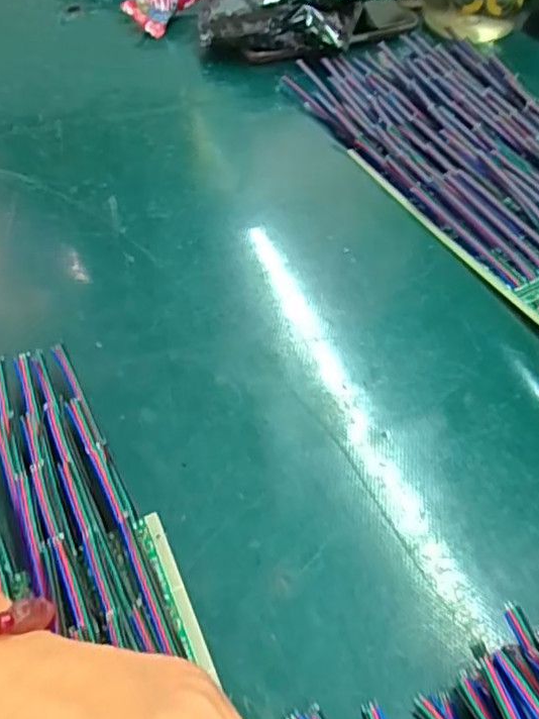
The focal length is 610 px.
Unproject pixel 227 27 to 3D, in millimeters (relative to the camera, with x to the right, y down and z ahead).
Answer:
(-34, -267, 480)

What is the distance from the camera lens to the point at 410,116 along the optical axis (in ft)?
1.41

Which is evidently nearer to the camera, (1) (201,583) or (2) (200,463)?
(1) (201,583)

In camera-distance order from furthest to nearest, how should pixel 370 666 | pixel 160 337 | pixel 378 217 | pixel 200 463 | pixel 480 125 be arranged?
pixel 480 125
pixel 378 217
pixel 160 337
pixel 200 463
pixel 370 666

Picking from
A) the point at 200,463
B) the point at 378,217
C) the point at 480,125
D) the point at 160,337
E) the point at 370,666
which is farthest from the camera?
the point at 480,125

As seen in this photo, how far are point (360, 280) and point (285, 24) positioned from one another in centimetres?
26.8

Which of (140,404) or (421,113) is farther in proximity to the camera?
(421,113)

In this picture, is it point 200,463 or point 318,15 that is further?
point 318,15

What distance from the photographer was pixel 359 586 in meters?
0.25

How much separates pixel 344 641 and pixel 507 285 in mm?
210

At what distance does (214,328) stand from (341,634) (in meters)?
0.16

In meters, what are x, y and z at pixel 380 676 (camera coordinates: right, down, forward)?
(0.041, 0.116, 0.231)

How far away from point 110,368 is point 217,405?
0.06 meters

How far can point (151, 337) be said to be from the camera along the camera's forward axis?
1.073 feet

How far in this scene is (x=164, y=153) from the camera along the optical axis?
16.60 inches

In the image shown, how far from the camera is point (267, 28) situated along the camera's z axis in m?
0.48

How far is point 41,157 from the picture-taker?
0.42 metres

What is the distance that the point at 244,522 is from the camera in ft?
0.88

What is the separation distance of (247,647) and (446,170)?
0.31 meters

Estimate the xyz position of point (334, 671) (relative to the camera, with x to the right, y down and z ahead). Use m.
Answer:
(0.024, 0.114, 0.233)

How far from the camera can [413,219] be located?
381 mm

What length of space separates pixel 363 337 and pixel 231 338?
0.07 meters

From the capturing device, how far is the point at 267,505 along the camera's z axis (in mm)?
271
